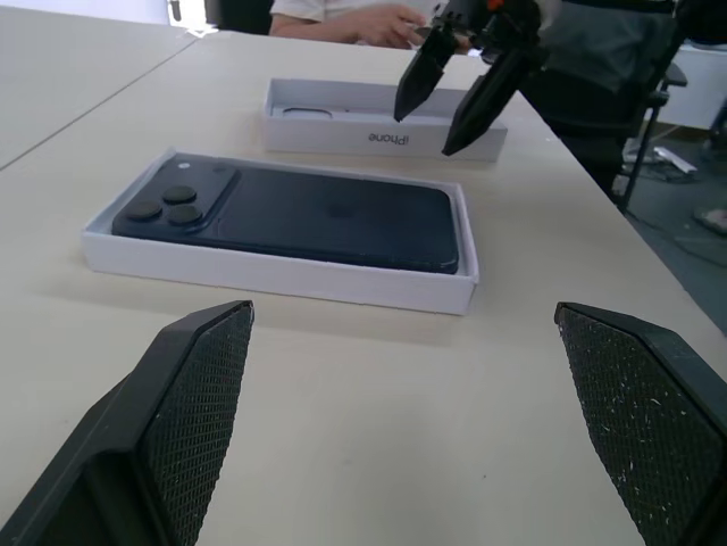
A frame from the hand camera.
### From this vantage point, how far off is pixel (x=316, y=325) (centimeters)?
About 18.6cm.

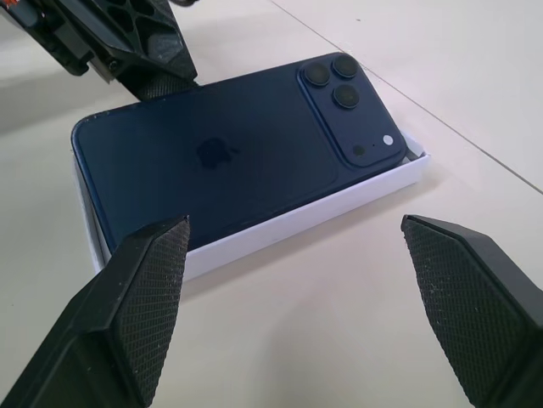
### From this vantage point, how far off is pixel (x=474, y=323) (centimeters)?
About 6.8cm.

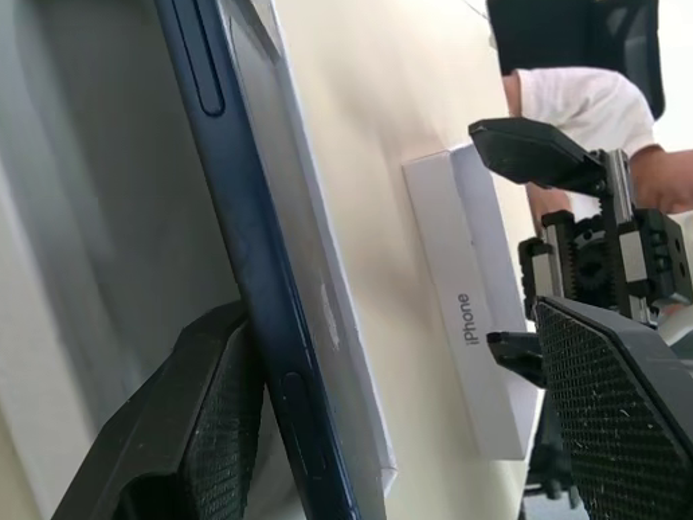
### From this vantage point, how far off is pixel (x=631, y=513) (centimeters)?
About 6.5cm.

